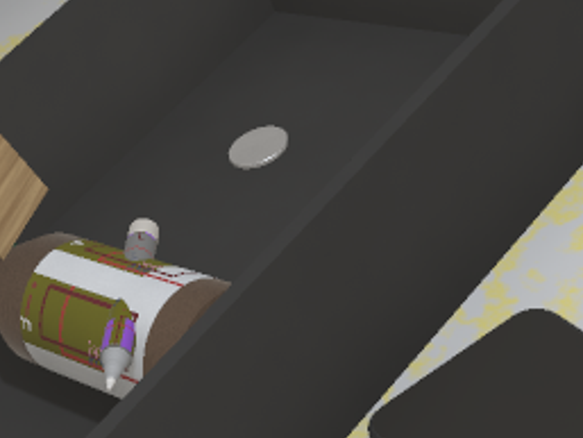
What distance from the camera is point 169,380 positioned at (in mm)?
469

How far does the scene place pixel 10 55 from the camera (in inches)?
25.70

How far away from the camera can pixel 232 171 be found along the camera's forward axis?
2.192 feet

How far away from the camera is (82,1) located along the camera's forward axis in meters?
0.671

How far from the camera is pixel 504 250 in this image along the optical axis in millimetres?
579

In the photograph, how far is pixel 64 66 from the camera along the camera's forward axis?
671 millimetres
